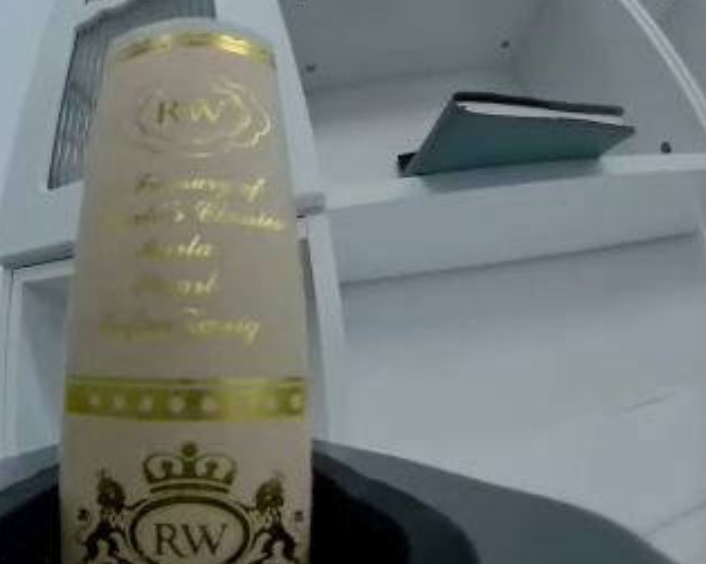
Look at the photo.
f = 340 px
Comparing the point at column 250, row 19 with the point at column 100, row 232, the object at greater depth is the point at column 250, row 19.
The point at column 327, row 255 has a depth from the camera of 22 centimeters.
In camera coordinates, the point at column 408, row 324 has a depth of 46 centimeters.
Depth comparison of the point at column 194, row 144 and the point at column 48, row 162: the farther is the point at column 48, row 162.
The segment joining the point at column 48, row 162 and the point at column 327, row 255 has a length of 27 centimeters.
The distance between the lens and the point at column 264, row 167 is 8 centimeters.
As the crow flies, the point at column 408, row 324 to the point at column 264, row 167 is 40 centimeters.
